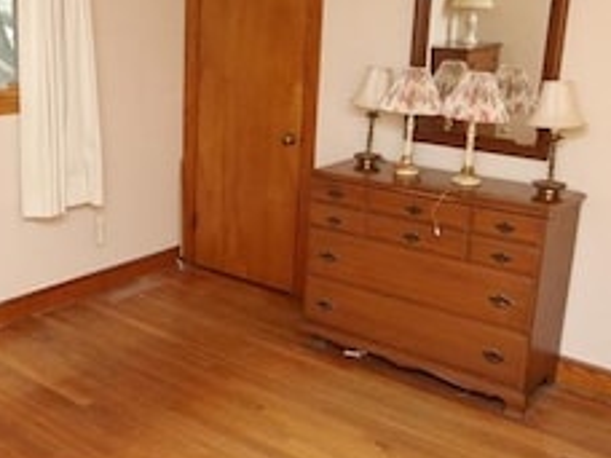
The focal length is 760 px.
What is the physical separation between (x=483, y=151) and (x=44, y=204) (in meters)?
2.03

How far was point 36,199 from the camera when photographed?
3513mm

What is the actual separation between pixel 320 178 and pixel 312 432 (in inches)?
43.8

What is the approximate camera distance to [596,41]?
3217mm

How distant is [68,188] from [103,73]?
65 centimetres

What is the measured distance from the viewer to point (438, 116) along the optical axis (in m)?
3.52

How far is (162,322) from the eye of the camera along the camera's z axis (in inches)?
151

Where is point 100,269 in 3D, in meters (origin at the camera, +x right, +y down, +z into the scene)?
(-1.15, 0.22, 4.11)

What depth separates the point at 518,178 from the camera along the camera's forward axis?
3479mm

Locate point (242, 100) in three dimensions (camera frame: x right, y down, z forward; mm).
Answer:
(-371, -717, 4183)

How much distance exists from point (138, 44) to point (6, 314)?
1.59 metres

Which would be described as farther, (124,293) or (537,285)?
(124,293)

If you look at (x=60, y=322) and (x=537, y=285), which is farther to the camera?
(x=60, y=322)

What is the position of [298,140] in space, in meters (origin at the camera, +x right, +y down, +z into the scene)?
(-0.06, -0.47, 4.06)

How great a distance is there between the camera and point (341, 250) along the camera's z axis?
3.50 m

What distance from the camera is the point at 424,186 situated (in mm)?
3317

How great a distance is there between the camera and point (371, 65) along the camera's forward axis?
12.2 feet

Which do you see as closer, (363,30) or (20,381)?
(20,381)

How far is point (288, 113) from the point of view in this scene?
4.06 metres

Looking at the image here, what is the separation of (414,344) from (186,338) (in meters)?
1.06

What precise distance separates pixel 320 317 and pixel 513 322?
848 mm
